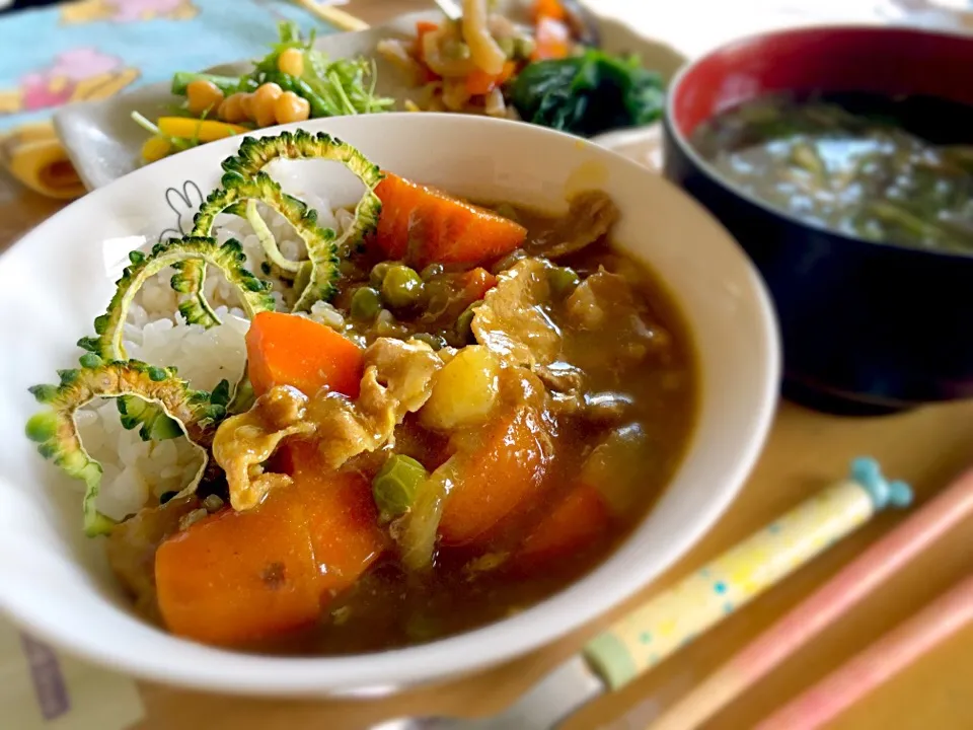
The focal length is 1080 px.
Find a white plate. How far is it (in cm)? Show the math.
Location: (125, 138)
Opposite edges: (59, 133), (682, 57)
Size in pixels = sqrt((682 - 59)^2 + (133 - 57)^2) = 628 px
Actual size ≈ 21.1 cm
Distance from the camera = focal length * actual size / size in pixels = 1080 * 21.1 / 628 = 36.3 cm
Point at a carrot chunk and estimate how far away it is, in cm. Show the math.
Location: (269, 560)
Opposite edges: (163, 614), (374, 505)
Size in pixels = sqrt((374 - 163)^2 + (614 - 505)^2) = 237 px
Actual size ≈ 4.4 cm
Distance from the camera = focal length * actual size / size in pixels = 1080 * 4.4 / 237 = 20.1 cm
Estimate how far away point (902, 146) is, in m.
0.26
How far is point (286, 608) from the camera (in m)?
0.20
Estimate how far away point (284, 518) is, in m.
0.20
